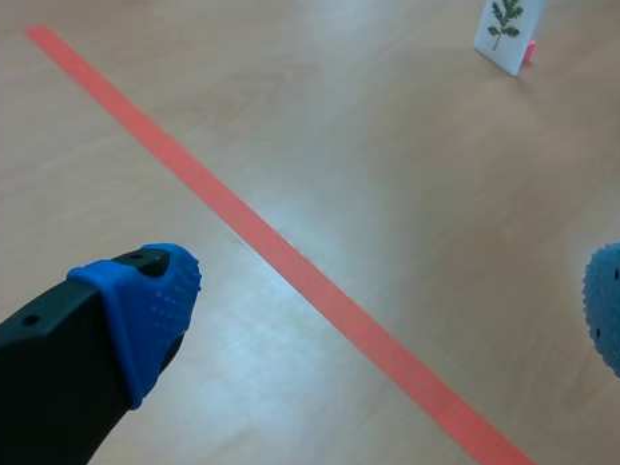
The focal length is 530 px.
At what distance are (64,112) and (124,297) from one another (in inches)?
13.46

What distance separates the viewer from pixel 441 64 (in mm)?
445

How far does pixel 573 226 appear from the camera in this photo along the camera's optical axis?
13.24 inches

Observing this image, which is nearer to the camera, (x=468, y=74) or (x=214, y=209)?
(x=214, y=209)

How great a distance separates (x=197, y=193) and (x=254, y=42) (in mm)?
177

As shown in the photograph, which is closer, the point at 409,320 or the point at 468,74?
the point at 409,320

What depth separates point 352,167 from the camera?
14.32 inches

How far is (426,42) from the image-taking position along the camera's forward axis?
46.6 centimetres

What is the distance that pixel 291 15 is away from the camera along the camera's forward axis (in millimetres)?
482

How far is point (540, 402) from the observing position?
0.857 ft

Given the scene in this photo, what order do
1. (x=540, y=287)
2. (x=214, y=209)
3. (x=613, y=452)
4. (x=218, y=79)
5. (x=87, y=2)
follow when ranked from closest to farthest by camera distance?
(x=613, y=452) < (x=540, y=287) < (x=214, y=209) < (x=218, y=79) < (x=87, y=2)

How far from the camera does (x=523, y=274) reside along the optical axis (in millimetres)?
311

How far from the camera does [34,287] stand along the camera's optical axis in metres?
0.297

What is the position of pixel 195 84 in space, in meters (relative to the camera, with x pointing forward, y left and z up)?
(0.413, 0.087, 0.114)

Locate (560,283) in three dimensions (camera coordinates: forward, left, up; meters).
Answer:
(0.307, -0.152, -0.031)

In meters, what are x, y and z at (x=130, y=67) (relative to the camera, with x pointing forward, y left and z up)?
(0.424, 0.140, 0.129)

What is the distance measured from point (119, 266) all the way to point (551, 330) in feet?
0.859

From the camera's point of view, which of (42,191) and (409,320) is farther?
(42,191)

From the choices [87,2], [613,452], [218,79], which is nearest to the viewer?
[613,452]

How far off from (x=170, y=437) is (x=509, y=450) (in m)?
0.162

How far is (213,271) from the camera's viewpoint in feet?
1.007

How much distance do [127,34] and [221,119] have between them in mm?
137

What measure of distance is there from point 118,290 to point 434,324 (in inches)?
8.91
